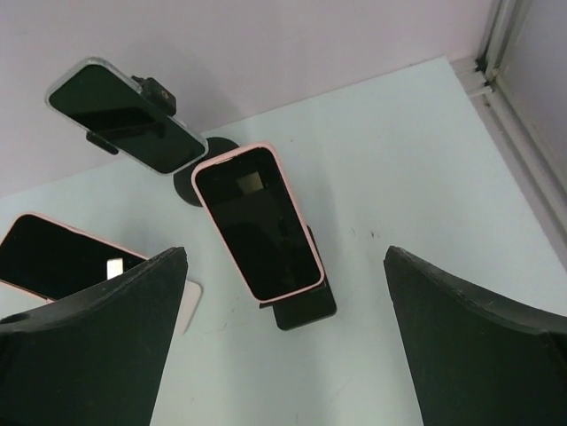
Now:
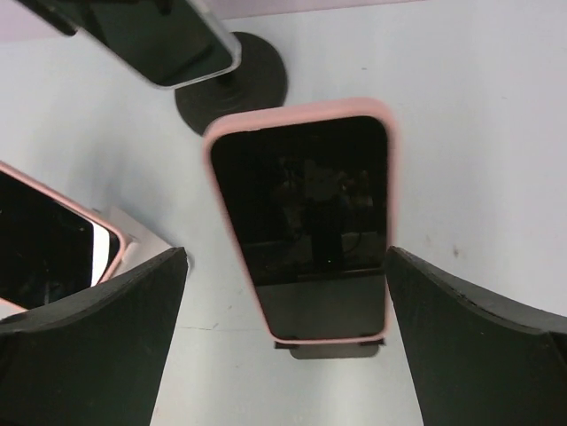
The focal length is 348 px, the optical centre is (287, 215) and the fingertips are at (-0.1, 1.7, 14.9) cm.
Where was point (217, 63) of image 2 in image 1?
[197, 153]
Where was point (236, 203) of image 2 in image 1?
[214, 207]
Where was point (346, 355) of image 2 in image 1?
[318, 318]
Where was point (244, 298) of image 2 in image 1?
[241, 301]
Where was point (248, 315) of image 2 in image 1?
[245, 312]
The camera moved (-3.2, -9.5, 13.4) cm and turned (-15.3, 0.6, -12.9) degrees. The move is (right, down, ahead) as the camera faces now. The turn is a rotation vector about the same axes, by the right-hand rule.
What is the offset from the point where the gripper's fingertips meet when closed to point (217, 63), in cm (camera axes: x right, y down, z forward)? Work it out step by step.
In image 1: (197, 153)
Lens distortion: small
Without the rotation = (197, 153) rotated by (15.3, -0.6, 12.9) degrees = (213, 28)
Parallax in y = 28 - 63 = -35 px
Pixels from centre = 28 - 215 = -187 px
Depth = (focal length * move down - pixels from centre * move ahead) / parallax = (348 * (-9.5) - (-187) * 13.4) / (-35) = (-3306 - (-2505.8)) / (-35) = -800.2 / (-35) = 22.9 cm
Right of the camera = (x - centre x) * depth / focal length = (217 - 287) * 22.9 / 348 = -4.6 cm
Down from the camera = (y - centre y) * depth / focal length = (63 - 215) * 22.9 / 348 = -10.0 cm
From the fingertips = (right, down, depth) - fingertips = (-4.6, -10.0, 22.9) - (-0.1, 1.7, 14.9) = (-4.5, -11.7, 8.0) cm
Would the fingertips close on that exact spot? no
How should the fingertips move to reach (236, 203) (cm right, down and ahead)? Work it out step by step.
In image 1: (214, 207)
Lens distortion: small
Without the rotation = (214, 207) rotated by (15.3, -0.6, 12.9) degrees = (221, 94)
Parallax in y = 94 - 203 = -109 px
Pixels from centre = 94 - 215 = -121 px
Depth = (focal length * move down - pixels from centre * move ahead) / parallax = (348 * (-9.5) - (-121) * 13.4) / (-109) = (-3306 - (-1621.4)) / (-109) = -1684.6 / (-109) = 15.5 cm
Right of the camera = (x - centre x) * depth / focal length = (236 - 287) * 15.5 / 348 = -2.3 cm
Down from the camera = (y - centre y) * depth / focal length = (203 - 215) * 15.5 / 348 = -0.5 cm
From the fingertips = (right, down, depth) - fingertips = (-2.3, -0.5, 15.5) - (-0.1, 1.7, 14.9) = (-2.2, -2.2, 0.6) cm
Would the fingertips close on that exact spot? no
